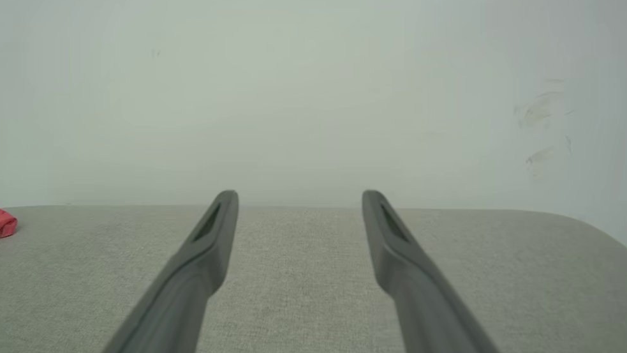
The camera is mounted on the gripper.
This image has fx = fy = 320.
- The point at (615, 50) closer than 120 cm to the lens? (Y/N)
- Y.
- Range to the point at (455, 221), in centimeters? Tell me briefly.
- The range from the camera to the point at (455, 221) is 44.3 cm.
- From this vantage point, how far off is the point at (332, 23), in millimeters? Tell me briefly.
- From where the picture was taken, the point at (332, 23) is about 570 mm away.
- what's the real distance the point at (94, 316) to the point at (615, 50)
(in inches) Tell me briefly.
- The 3D distance between the point at (94, 316) and the point at (615, 50) comes to 33.7 in.
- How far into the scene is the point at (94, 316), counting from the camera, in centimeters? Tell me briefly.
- The camera is separated from the point at (94, 316) by 27.7 cm.
